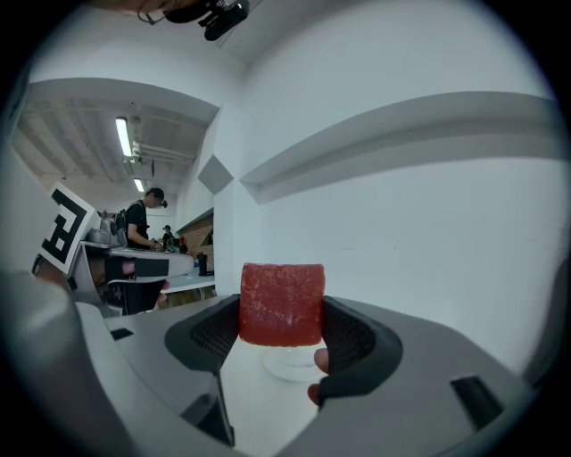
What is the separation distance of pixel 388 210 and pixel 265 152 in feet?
1.985

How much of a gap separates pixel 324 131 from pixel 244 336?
0.576 m

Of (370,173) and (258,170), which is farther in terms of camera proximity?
(258,170)

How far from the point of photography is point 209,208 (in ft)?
4.341

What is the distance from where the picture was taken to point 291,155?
0.579 metres

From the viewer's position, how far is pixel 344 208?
0.515m

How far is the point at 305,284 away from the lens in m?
0.088

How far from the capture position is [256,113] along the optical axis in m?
0.712

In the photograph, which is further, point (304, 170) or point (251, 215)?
point (251, 215)

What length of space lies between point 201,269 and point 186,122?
7.961 ft

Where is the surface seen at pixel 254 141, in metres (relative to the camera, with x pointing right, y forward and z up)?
(-0.179, 0.702, 0.514)

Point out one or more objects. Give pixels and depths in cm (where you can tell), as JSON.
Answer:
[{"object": "person", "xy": [144, 220]}, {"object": "plate", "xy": [290, 364]}, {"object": "red block", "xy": [282, 303], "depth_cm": 8.5}]

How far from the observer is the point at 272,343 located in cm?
8.2

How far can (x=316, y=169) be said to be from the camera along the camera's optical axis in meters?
0.605

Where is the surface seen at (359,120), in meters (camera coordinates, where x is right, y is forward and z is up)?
(0.245, 0.342, 0.362)

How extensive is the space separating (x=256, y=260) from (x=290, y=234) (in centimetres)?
31.1

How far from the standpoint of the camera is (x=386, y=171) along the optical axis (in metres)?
0.398

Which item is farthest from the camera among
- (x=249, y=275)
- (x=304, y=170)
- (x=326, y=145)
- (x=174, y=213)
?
(x=174, y=213)
